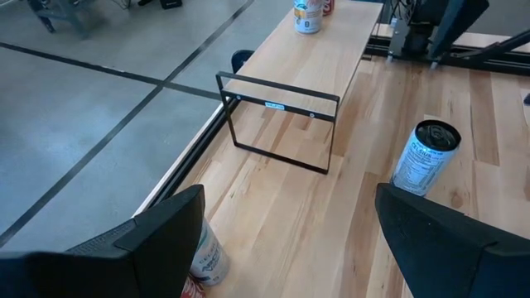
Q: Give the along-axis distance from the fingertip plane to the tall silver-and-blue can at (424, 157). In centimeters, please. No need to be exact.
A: 22
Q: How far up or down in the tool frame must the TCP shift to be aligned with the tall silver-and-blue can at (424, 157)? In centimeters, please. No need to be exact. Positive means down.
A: 7
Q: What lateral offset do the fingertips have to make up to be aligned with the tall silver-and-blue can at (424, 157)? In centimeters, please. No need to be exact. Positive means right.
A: 19
